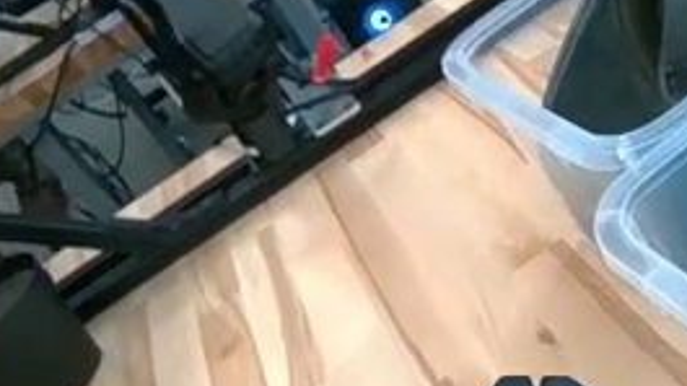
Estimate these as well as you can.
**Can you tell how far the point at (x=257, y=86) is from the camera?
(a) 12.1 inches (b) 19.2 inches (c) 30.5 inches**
c

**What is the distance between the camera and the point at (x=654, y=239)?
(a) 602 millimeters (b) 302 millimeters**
b

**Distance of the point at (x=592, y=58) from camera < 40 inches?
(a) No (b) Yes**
b

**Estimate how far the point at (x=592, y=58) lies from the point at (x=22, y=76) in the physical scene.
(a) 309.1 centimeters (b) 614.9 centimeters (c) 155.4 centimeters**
c

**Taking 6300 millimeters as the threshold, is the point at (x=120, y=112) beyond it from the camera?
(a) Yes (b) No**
b

